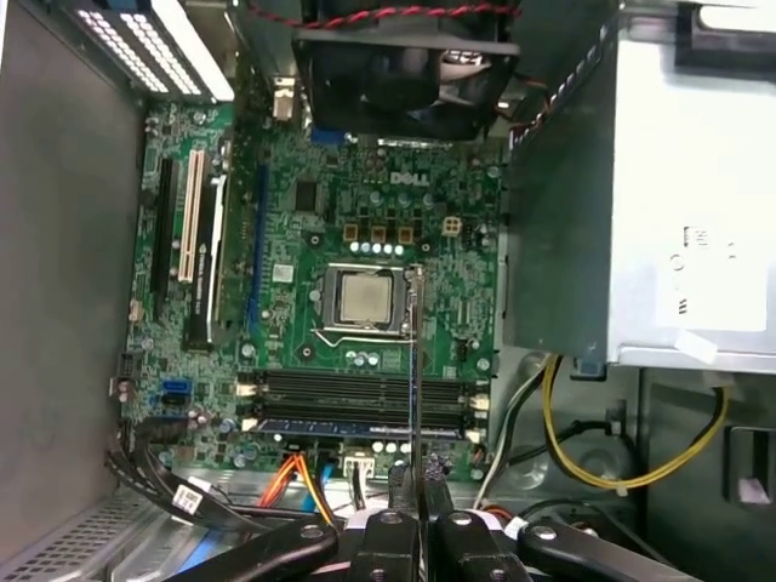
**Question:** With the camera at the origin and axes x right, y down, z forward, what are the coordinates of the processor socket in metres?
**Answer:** (-0.014, -0.001, 0.319)

